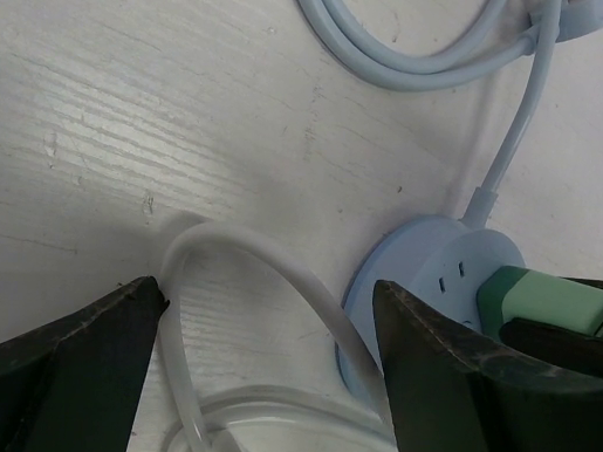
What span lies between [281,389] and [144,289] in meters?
0.084

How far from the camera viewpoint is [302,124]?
0.175 m

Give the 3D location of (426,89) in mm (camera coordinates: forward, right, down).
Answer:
(206, 55, -60)

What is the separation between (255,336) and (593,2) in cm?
21.0

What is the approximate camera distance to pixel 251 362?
0.181 meters

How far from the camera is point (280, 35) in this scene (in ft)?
0.534

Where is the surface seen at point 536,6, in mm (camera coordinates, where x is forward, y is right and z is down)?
(240, 119, -112)

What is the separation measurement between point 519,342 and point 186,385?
13.1cm

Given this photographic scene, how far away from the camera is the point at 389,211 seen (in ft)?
0.684

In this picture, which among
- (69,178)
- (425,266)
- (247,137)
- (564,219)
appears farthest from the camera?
(564,219)

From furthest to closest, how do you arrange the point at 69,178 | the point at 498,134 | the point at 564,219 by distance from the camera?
the point at 564,219 → the point at 498,134 → the point at 69,178

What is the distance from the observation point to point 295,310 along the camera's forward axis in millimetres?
188

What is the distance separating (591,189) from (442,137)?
0.513 ft

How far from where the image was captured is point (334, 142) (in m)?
0.184

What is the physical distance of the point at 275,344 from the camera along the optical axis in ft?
0.610

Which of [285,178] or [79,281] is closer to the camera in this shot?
[79,281]

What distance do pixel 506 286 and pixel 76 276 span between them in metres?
0.171

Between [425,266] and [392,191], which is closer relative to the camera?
[425,266]

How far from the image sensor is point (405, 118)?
0.668 feet

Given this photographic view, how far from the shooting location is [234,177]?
0.162 metres

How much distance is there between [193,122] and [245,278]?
60 mm

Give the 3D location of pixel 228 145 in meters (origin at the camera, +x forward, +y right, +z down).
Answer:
(0.159, -0.025, -0.028)
